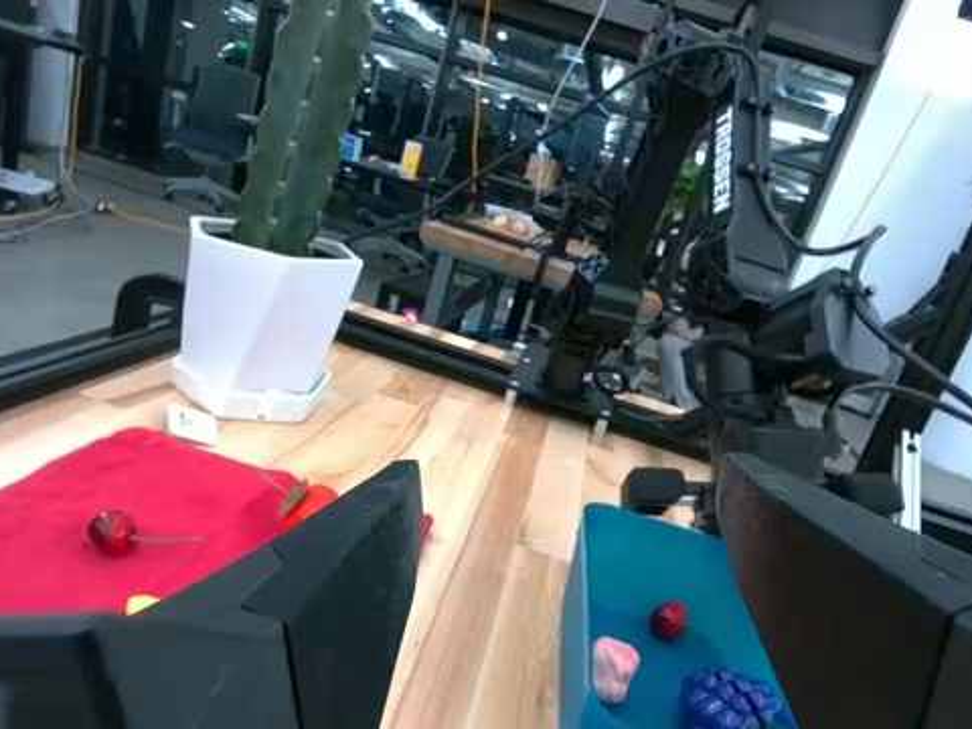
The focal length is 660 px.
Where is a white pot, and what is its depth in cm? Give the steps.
Location: (268, 300)
Edge pixels: (182, 310), (331, 340)
Apparent span = √((331 - 182)² + (340 - 310)²) = 152 px
Physical span ≈ 11.7 cm
Distance from the camera = focal length × physical span / apparent span = 660 × 11.7 / 152 = 50.8 cm
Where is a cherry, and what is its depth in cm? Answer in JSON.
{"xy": [669, 616], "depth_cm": 42.0}
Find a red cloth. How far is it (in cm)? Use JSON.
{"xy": [3, 557], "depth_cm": 32.2}
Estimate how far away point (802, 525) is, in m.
0.080
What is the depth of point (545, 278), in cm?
199.9
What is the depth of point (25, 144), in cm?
381.7
